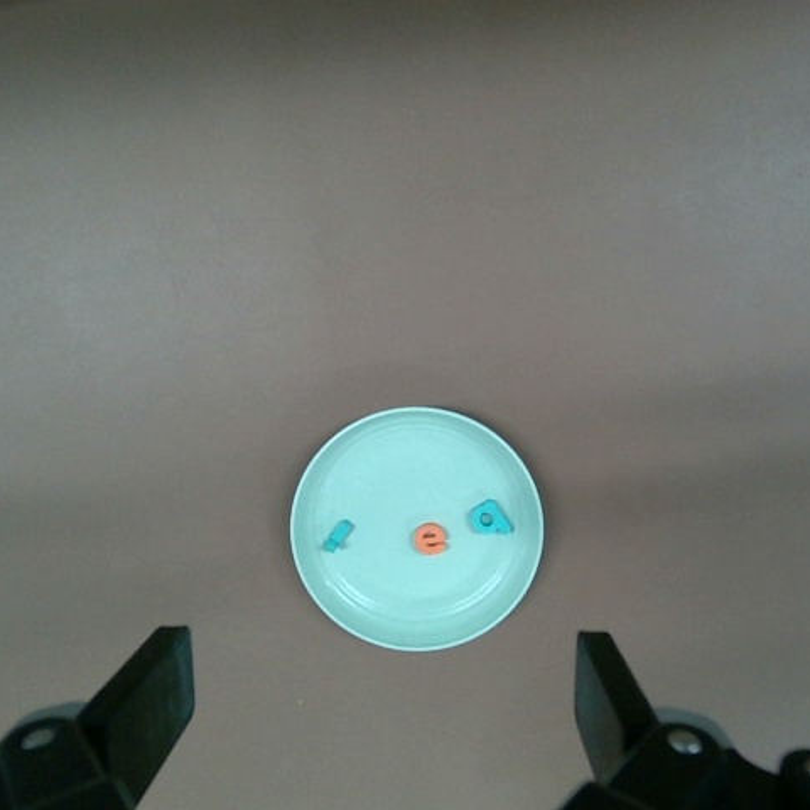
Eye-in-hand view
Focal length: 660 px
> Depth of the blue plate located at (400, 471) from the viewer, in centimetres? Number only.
53
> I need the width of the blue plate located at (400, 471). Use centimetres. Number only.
20
